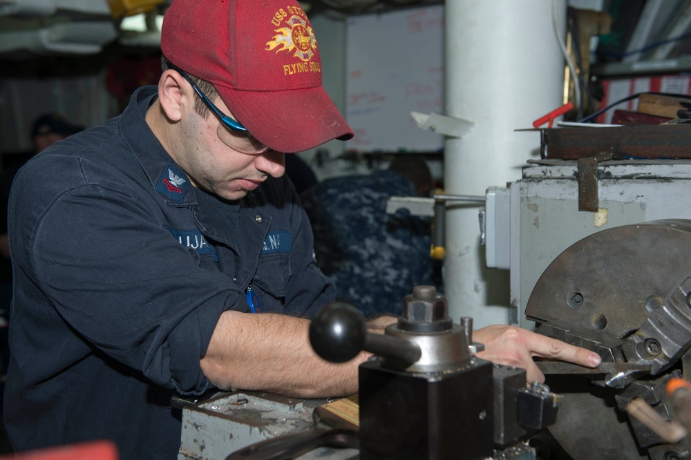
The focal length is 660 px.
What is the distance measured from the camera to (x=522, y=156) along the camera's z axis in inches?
70.1

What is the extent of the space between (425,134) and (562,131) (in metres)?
2.41

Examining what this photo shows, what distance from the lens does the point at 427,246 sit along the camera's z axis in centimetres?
273

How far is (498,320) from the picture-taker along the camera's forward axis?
1864 mm

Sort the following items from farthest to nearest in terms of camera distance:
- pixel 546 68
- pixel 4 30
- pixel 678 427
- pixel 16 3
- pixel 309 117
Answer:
pixel 4 30 > pixel 16 3 > pixel 546 68 > pixel 309 117 > pixel 678 427

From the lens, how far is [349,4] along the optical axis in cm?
360

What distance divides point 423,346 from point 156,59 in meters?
4.20

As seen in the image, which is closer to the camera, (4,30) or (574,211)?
(574,211)

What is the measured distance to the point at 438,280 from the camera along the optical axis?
9.04ft

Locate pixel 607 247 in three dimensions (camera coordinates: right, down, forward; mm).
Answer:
(357, 24, 897)

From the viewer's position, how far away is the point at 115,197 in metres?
1.01

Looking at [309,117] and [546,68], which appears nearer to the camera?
[309,117]

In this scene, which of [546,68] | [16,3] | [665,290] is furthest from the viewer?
[16,3]

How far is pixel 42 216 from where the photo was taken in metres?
0.97

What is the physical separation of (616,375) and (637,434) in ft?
0.26

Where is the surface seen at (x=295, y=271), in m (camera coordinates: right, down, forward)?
(-0.11, 0.09, 1.46)

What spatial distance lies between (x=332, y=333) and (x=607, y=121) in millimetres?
2397

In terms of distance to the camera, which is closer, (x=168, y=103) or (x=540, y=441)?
(x=540, y=441)

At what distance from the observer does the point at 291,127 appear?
1082 mm

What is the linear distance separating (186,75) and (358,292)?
171 cm

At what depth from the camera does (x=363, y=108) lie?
3896 mm

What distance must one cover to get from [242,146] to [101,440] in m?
0.55

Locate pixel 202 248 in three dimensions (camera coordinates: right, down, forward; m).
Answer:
(-0.26, 0.03, 1.18)
